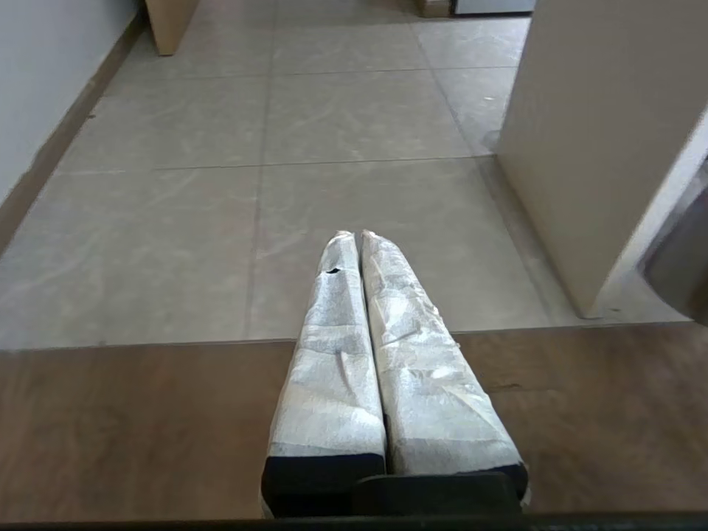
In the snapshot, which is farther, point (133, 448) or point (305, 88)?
point (305, 88)

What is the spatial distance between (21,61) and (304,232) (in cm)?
87.6

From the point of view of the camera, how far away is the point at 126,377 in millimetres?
844

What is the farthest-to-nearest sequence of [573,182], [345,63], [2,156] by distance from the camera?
[345,63] > [2,156] > [573,182]

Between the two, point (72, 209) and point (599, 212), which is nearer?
point (599, 212)

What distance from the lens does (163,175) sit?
51.31 inches

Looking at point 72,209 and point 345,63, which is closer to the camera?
point 72,209

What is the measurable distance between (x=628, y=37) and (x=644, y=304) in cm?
51.5

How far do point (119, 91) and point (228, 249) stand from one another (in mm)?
985

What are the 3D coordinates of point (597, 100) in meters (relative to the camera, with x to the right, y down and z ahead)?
(0.440, -0.299, 0.912)

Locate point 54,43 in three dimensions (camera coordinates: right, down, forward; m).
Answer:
(-0.888, -0.657, 1.354)

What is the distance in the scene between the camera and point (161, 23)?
71.20 inches

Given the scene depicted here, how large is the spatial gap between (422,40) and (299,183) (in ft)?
3.701

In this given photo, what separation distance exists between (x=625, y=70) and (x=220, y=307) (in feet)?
2.761

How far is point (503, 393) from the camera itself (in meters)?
0.863

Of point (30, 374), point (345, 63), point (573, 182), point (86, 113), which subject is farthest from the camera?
point (345, 63)

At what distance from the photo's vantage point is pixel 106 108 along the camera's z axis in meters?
1.571

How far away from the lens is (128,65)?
1830 mm

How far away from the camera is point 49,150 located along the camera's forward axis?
1296 mm

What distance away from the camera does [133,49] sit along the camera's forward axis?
1938 millimetres

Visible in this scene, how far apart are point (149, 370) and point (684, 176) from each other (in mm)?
932

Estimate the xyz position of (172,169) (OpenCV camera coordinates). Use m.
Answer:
(-0.513, -0.271, 1.322)

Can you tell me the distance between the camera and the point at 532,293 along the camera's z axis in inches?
40.76
